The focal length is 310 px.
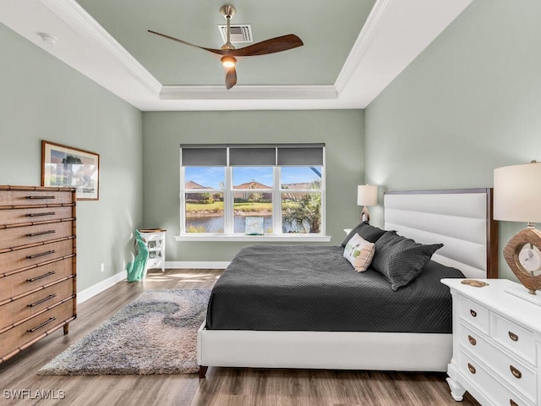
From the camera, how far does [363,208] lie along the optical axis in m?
4.93

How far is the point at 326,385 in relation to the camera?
204 cm

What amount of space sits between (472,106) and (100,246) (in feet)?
14.2

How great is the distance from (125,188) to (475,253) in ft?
14.6

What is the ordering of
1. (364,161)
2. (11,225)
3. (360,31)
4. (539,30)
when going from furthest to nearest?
1. (364,161)
2. (360,31)
3. (11,225)
4. (539,30)

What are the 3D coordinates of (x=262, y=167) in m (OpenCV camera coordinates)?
(-0.14, -0.60, 5.22)

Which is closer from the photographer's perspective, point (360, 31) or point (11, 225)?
point (11, 225)

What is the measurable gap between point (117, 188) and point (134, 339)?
249 centimetres

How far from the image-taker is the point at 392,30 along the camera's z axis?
8.74 ft

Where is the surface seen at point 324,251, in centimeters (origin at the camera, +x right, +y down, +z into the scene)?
(61, 55, 348)

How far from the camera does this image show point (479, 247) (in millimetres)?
2129

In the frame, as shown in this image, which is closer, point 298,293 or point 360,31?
point 298,293

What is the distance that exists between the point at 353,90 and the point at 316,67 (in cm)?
66

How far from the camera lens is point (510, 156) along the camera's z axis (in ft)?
6.34

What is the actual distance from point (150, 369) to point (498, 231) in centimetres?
258

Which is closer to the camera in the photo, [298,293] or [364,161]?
[298,293]

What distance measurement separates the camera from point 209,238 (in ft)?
16.8

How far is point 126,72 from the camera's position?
11.8 ft

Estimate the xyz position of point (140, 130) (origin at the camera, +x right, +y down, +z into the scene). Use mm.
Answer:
(-2172, -1210, 5148)

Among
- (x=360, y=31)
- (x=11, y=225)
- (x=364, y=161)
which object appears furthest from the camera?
(x=364, y=161)

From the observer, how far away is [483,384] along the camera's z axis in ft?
5.41

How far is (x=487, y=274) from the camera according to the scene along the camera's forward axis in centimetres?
209

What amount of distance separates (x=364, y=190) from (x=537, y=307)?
9.43ft
